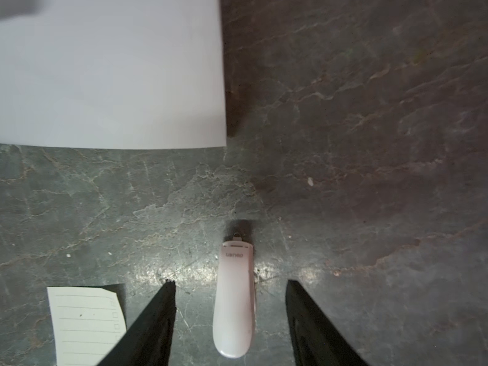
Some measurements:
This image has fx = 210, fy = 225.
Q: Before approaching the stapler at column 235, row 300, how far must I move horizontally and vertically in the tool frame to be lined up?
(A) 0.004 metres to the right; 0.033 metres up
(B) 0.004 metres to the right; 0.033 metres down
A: (B) 0.004 metres to the right; 0.033 metres down
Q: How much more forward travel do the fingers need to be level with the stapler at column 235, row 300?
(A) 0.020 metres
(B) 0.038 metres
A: (A) 0.020 metres
